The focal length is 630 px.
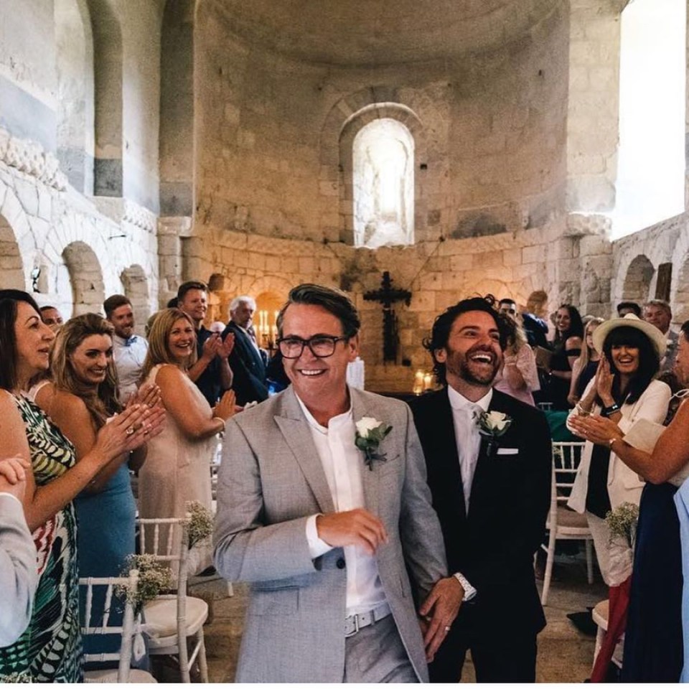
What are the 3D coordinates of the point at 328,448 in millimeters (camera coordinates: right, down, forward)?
(-40, 257, 1567)

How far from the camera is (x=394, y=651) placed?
4.94 feet

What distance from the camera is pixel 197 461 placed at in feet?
9.77

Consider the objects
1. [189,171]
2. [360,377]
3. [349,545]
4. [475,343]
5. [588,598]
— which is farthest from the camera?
[189,171]

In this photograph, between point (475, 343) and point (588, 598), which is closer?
point (475, 343)

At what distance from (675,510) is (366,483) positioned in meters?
1.18

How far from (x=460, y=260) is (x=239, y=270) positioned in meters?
3.73

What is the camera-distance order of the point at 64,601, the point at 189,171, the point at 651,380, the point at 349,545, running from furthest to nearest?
the point at 189,171 → the point at 651,380 → the point at 64,601 → the point at 349,545

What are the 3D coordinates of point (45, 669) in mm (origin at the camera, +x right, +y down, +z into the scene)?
(-750, 815, 1589)

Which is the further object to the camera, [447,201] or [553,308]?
[447,201]

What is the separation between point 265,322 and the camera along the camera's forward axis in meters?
10.2

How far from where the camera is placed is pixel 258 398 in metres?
5.01

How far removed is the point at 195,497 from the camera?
2953 millimetres

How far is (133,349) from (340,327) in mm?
3613

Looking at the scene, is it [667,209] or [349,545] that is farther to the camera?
[667,209]

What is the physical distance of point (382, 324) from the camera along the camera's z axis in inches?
441

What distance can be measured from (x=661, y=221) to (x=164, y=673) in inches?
250

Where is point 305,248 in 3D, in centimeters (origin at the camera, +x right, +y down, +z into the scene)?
(-68, -166, 1098)

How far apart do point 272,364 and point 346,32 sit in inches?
314

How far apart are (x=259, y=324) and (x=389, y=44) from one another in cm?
538

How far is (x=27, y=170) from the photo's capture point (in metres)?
4.98

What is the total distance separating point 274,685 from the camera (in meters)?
1.08

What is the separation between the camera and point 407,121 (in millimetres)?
11297
